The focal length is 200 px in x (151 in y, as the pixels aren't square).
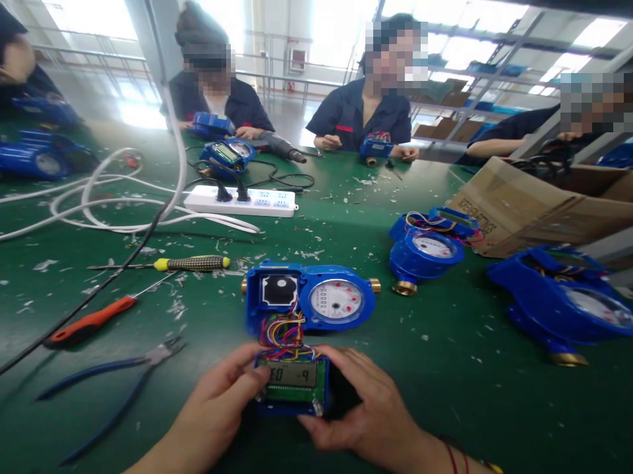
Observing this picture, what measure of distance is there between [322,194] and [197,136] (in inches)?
25.23

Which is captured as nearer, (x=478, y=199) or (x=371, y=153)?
(x=478, y=199)

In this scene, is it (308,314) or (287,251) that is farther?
(287,251)

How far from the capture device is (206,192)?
447mm

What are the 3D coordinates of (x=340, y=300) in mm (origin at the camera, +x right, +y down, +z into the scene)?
(27, 97, 239)

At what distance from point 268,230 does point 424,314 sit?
33.5 cm

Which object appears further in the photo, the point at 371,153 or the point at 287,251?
the point at 371,153

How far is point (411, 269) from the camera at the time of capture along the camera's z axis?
345 millimetres

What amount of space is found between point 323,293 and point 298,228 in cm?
23.9

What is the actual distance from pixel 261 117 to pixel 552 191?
3.822 feet

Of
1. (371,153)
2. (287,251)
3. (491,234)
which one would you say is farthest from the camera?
(371,153)

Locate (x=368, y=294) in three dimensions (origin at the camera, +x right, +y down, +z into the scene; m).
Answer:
(0.057, 0.085, 0.230)

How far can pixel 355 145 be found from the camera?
102.4 cm

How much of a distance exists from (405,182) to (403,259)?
20.50 inches

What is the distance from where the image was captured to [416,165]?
931 millimetres

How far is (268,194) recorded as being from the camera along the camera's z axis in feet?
1.588

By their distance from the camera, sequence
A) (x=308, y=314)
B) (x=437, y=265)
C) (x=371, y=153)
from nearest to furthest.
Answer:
1. (x=308, y=314)
2. (x=437, y=265)
3. (x=371, y=153)

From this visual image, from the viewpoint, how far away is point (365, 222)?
1.640ft

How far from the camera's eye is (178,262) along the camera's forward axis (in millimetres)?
306

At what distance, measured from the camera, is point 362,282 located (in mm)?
228

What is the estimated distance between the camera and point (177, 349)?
232mm

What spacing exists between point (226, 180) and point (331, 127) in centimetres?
68.1

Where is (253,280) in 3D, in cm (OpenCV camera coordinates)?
(-7.2, 6.6, 22.7)
